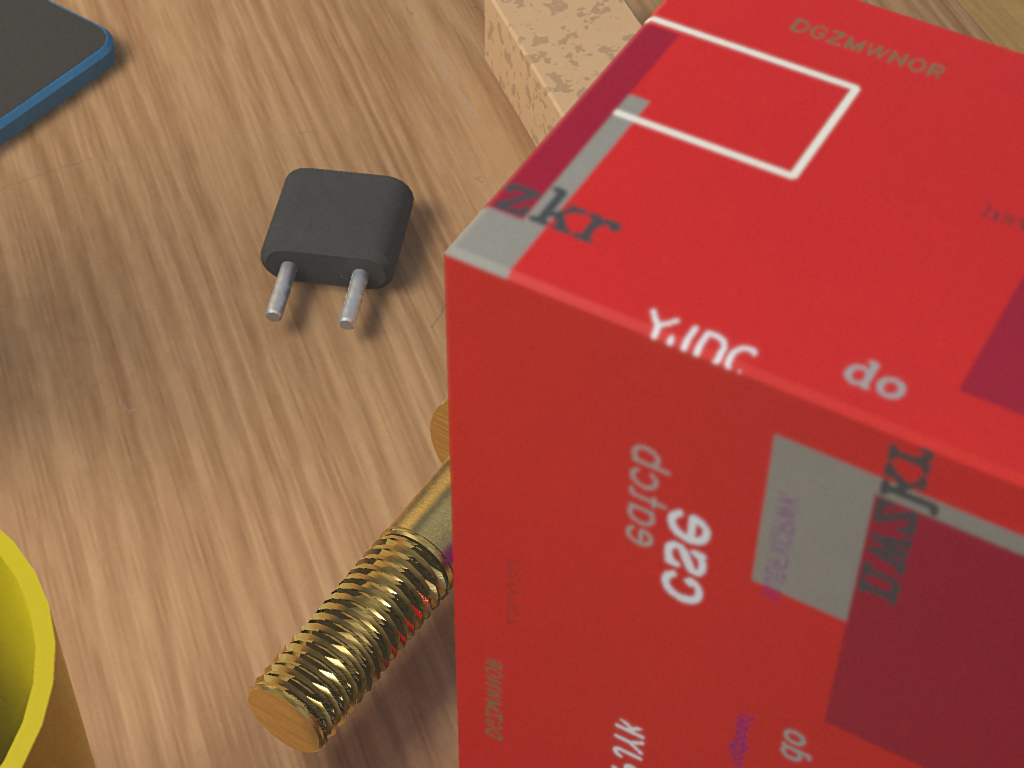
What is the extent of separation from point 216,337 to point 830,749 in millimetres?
296

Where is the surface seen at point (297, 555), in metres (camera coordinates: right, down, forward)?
(-0.050, 0.040, 0.449)

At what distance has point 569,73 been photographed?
530 mm

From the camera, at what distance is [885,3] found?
596 mm

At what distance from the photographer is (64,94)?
559 millimetres

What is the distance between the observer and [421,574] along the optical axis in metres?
0.414

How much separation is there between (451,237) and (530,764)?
270 millimetres

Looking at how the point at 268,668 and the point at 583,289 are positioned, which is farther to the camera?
the point at 268,668

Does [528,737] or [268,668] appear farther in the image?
[268,668]

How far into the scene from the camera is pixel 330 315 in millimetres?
503

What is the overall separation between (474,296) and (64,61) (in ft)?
1.260

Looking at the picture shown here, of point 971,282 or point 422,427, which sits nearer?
point 971,282

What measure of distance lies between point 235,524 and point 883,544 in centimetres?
27.6

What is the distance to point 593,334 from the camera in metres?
0.202

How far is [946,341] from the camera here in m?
0.197

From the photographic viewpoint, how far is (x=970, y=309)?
0.656 feet

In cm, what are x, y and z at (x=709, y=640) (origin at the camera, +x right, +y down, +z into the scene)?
(2.3, 3.0, 22.8)

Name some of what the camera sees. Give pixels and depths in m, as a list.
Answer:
- charger (335, 235): 0.502 m
